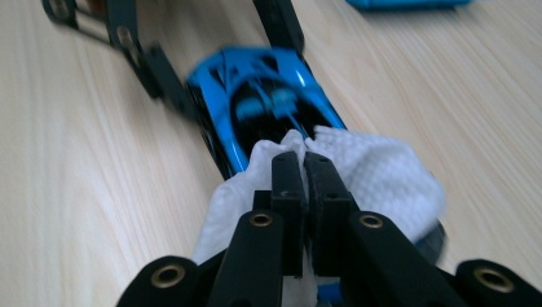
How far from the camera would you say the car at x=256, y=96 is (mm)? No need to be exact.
143mm
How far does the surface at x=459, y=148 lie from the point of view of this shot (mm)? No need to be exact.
177mm
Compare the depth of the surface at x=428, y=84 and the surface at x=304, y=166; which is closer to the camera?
The surface at x=304, y=166
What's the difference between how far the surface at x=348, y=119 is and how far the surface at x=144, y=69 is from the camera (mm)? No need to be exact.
44mm
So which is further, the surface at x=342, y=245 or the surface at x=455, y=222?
The surface at x=455, y=222
